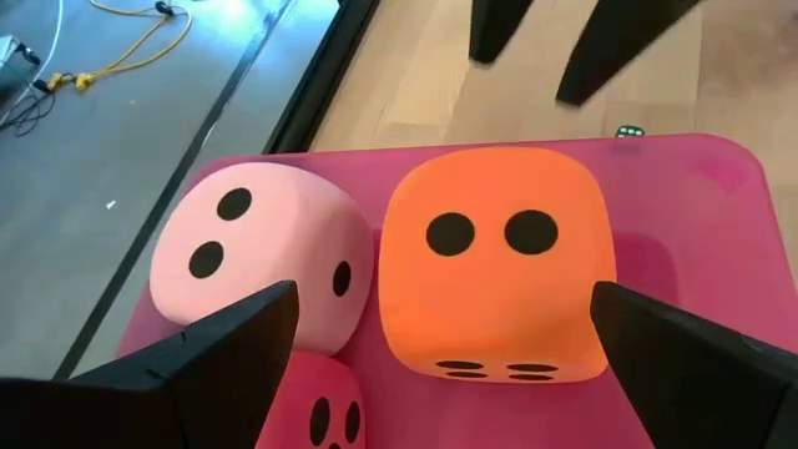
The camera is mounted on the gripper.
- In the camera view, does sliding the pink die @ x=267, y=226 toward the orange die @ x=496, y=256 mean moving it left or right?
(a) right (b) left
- a
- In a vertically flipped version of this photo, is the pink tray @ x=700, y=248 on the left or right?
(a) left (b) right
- b
